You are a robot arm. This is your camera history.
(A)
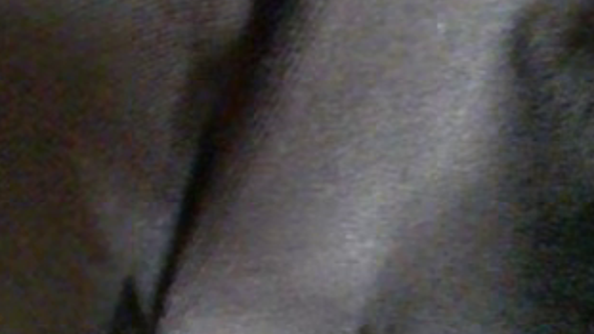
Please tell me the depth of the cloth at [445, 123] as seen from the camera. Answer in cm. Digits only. 9.7
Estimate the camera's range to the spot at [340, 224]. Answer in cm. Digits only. 9.9
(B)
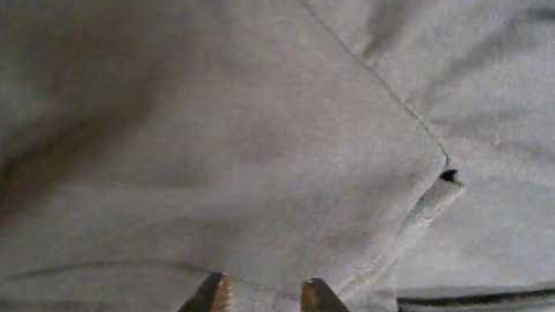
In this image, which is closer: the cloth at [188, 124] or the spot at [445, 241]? cloth at [188, 124]
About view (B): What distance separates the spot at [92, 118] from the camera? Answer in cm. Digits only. 13.4
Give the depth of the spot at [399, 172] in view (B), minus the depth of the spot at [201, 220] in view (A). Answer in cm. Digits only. 8.5
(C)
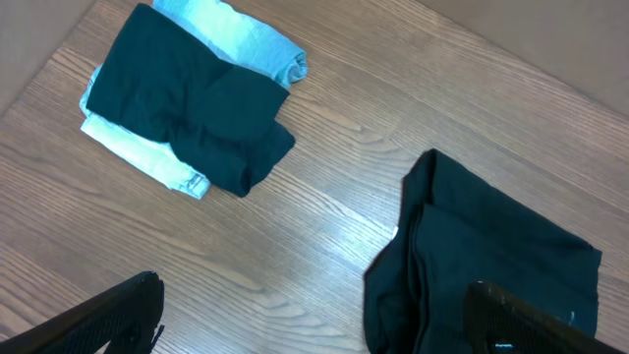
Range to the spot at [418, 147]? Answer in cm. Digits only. 50.8
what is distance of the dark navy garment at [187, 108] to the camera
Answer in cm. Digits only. 43.8
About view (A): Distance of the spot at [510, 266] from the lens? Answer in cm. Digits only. 11.3
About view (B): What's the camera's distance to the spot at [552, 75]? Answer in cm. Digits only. 18.0
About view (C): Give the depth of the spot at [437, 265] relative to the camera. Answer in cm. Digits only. 47.7
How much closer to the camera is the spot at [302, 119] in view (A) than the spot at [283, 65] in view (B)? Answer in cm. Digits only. 6.0
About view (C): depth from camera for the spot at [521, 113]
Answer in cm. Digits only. 53.3
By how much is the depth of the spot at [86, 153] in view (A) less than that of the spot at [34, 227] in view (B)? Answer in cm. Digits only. 6.3
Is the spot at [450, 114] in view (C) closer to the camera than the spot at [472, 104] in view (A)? No.
